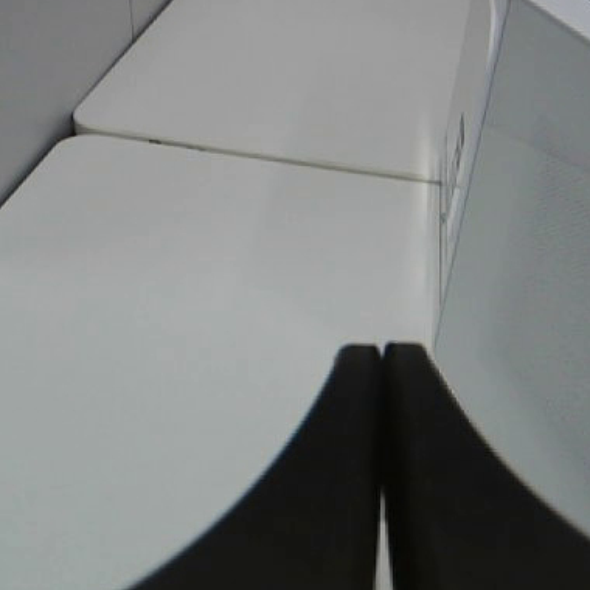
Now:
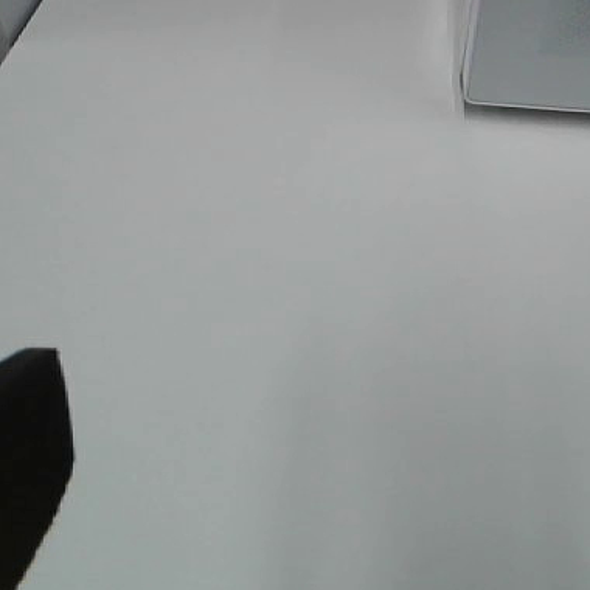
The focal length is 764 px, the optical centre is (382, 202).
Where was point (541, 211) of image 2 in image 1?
hidden
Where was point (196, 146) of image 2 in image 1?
[130, 412]
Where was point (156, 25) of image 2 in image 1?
[107, 259]
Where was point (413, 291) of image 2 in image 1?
out of view
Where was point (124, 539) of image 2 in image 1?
out of view
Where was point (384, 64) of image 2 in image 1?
[357, 318]
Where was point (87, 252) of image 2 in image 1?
out of view
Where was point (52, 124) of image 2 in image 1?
out of view
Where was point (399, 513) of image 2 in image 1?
out of view
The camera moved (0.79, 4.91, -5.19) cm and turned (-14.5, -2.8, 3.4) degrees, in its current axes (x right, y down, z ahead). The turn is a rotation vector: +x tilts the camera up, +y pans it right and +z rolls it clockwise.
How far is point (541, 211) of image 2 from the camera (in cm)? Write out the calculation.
Match in image 1: hidden, so can't triangulate
Depth by eye ≈ 47.0 cm
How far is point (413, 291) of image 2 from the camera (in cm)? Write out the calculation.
Match in image 1: out of view, so can't triangulate
Depth by eye ≈ 43.0 cm
